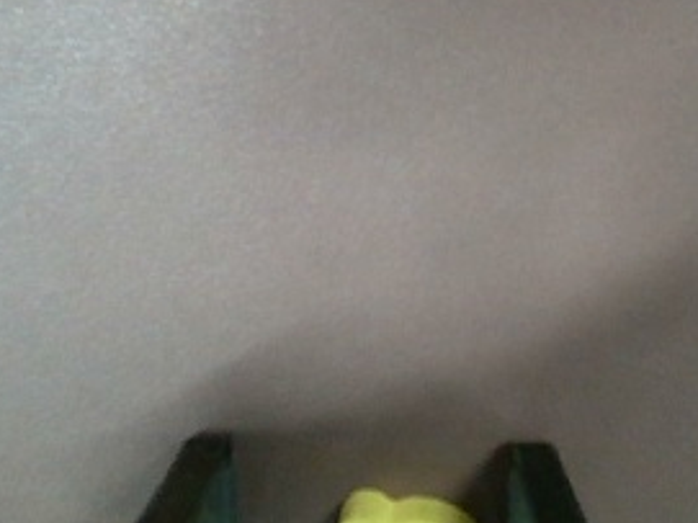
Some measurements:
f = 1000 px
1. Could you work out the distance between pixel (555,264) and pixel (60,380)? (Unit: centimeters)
7.9 centimeters
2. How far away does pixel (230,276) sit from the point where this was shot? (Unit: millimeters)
154 millimeters
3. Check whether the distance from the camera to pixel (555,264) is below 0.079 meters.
No
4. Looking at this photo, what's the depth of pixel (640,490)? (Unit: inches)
6.1 inches
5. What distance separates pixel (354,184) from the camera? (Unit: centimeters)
14.8 centimeters
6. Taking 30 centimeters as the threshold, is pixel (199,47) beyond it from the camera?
No
